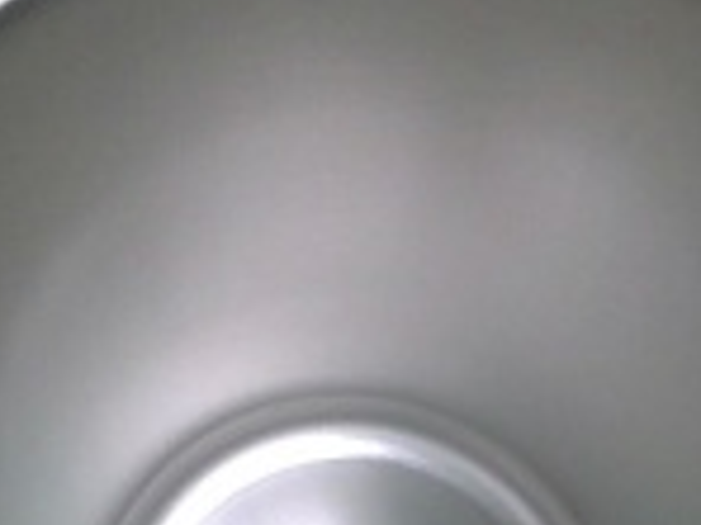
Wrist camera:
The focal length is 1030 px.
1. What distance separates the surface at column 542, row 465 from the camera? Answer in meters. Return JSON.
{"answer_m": 0.109}
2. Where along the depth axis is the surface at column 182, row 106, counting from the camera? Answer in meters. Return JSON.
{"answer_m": 0.094}
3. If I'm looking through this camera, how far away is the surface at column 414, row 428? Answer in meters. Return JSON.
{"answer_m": 0.115}
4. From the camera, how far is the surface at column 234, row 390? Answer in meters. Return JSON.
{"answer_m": 0.110}
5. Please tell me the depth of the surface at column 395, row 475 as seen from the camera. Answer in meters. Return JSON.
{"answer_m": 0.112}
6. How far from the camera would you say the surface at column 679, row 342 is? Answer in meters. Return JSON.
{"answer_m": 0.097}
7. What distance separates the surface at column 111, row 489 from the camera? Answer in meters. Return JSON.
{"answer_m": 0.102}
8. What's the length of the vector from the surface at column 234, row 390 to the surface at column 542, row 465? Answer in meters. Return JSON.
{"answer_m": 0.033}
